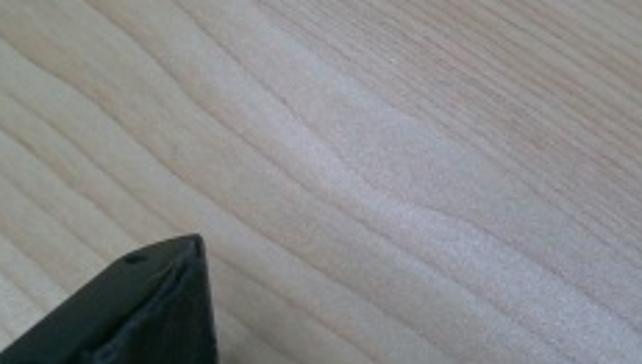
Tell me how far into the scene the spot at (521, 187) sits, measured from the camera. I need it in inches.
4.4
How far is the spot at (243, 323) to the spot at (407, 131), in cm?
4.9
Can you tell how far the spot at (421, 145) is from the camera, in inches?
4.7
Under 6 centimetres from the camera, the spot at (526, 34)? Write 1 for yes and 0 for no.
0
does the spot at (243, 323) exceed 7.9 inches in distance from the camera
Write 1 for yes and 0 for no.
0
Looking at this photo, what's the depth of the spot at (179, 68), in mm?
137
